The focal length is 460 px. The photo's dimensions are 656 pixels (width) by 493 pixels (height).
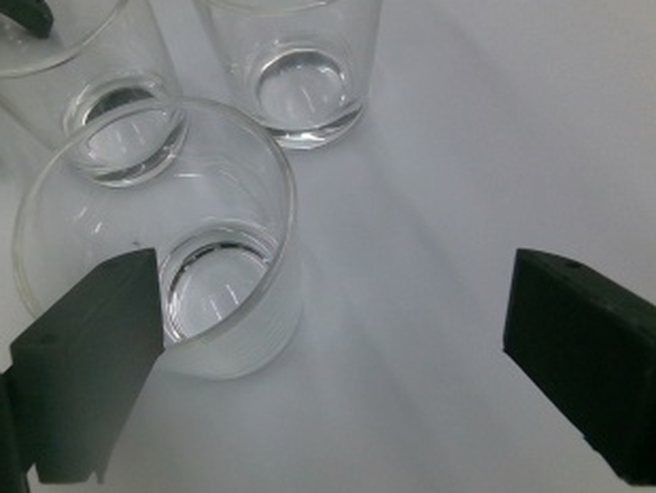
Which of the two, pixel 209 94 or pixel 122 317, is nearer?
pixel 122 317

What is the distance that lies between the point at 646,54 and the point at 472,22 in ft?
0.271

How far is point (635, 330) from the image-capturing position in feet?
0.229

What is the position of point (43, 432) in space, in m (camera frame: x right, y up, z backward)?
(-0.041, -0.027, -0.064)

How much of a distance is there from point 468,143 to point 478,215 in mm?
37

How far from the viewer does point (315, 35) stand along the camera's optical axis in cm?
18.2

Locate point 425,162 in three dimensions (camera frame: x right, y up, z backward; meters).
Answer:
(0.044, 0.038, -0.215)

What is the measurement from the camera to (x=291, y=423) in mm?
174

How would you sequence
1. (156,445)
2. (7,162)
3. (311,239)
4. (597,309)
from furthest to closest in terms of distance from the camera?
(7,162), (311,239), (156,445), (597,309)

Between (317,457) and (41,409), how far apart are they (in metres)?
0.125

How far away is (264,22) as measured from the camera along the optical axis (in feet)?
0.538

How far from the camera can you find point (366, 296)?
192mm

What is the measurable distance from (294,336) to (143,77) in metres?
0.123

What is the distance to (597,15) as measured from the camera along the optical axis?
243 millimetres

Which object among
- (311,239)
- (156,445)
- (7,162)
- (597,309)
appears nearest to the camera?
(597,309)

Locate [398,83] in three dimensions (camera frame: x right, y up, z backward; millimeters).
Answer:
(34, 81, -232)

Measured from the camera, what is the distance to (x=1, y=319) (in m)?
0.191

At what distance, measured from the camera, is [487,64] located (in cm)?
23.4

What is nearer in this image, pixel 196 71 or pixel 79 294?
pixel 79 294

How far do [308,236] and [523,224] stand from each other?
3.59 inches

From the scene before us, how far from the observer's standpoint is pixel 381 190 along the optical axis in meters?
0.210

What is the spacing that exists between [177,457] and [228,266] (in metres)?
0.077

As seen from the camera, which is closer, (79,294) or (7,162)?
(79,294)
